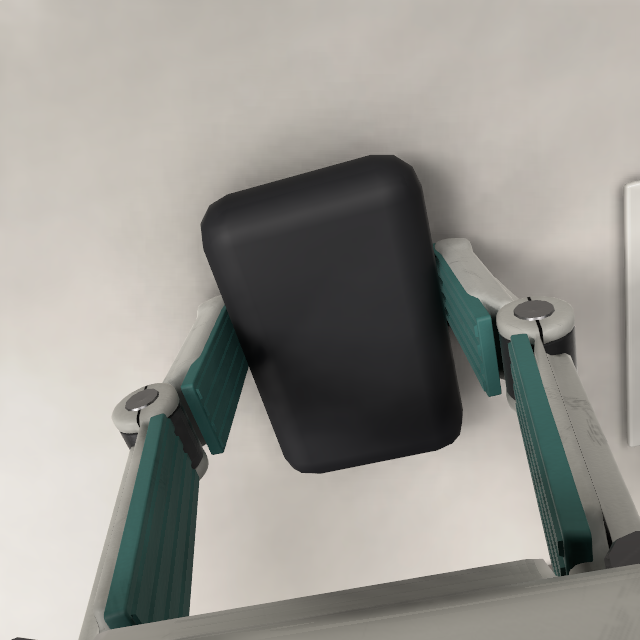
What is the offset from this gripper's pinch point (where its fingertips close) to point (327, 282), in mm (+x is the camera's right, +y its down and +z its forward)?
(-4, -12, -15)

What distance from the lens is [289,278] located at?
157 mm

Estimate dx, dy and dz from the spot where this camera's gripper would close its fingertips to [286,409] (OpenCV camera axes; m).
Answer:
(-0.017, 0.030, 0.007)

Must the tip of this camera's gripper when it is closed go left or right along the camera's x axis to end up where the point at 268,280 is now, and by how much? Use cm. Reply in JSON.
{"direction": "left", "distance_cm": 2.1}

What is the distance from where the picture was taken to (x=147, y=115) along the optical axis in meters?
0.16

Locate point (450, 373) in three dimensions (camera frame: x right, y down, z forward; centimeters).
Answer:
(4.4, 1.8, 17.7)

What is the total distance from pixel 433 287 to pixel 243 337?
0.06 metres

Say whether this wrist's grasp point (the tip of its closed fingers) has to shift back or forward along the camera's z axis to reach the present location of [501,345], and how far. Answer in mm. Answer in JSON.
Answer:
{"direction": "back", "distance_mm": 47}

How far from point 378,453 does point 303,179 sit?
98 millimetres

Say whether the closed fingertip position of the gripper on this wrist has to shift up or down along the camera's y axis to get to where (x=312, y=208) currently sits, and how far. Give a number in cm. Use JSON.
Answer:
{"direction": "up", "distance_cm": 3.2}

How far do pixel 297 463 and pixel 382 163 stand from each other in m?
0.11

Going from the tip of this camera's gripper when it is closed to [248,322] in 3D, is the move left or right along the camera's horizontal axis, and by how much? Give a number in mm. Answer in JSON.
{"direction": "left", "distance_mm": 28}

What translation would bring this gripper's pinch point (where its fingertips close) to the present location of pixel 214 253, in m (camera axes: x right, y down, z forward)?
(-0.037, -0.020, -0.017)

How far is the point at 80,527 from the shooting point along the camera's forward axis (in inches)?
9.50

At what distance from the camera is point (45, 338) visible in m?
0.20

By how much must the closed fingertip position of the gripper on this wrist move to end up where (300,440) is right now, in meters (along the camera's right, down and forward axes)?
(-0.013, 0.042, 0.012)

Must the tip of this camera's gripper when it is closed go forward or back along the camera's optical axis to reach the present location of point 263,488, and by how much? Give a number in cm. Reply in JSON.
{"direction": "forward", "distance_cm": 5.7}

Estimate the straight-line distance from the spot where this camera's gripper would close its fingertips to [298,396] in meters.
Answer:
0.03

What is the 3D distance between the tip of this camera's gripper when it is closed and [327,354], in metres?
0.01

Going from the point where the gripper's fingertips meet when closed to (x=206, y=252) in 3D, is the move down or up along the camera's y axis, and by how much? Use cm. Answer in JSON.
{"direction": "up", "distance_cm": 2.1}
